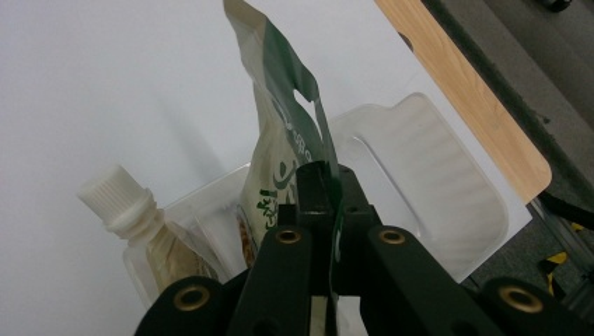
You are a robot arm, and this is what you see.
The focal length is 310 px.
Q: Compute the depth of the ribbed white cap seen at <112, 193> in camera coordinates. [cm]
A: About 10.3 centimetres.
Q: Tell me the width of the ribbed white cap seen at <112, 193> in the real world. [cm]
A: About 2.0 centimetres.
